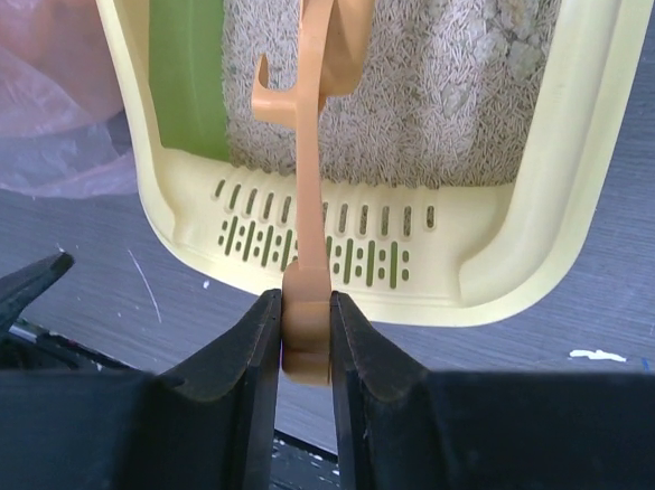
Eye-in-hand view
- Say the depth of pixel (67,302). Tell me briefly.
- I'd say 47.6 centimetres.
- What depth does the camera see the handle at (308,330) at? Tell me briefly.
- Somewhere near 13.4 centimetres.
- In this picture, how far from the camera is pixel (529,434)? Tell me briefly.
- Somewhere near 3.2 centimetres.
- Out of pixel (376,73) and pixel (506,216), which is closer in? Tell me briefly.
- The nearer one is pixel (506,216).
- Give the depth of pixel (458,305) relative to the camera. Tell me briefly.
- I'd say 22.9 centimetres.
